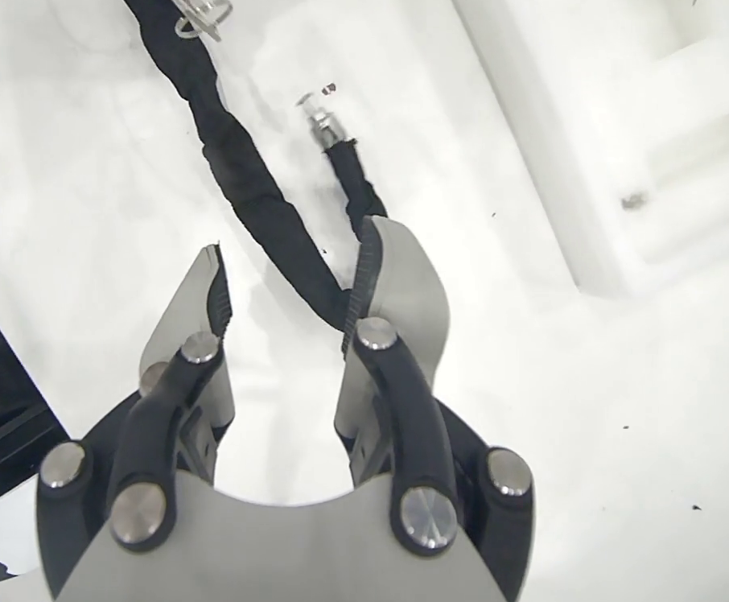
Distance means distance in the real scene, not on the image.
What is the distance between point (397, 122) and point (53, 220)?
0.794 feet

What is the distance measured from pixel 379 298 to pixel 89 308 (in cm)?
23.9

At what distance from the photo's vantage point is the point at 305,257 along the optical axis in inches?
9.57

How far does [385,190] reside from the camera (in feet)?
0.812

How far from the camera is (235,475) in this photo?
0.274 m

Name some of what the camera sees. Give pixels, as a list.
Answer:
- black cable (245, 177)

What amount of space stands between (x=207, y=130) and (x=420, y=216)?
0.482 ft

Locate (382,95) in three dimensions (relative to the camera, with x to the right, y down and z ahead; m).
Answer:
(0.012, -0.131, 0.235)

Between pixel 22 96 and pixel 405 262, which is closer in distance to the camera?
pixel 405 262

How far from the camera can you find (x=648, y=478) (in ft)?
1.003

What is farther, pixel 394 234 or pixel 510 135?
pixel 510 135

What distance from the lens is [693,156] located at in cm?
23.5

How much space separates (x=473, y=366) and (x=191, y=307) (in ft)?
0.721

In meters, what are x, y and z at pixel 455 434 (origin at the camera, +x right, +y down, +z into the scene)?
(0.017, 0.026, 0.082)

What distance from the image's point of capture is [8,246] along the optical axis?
22.5 cm

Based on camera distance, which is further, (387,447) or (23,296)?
(23,296)

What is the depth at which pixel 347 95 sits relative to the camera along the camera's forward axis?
233 mm

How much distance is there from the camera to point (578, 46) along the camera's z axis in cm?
20.9
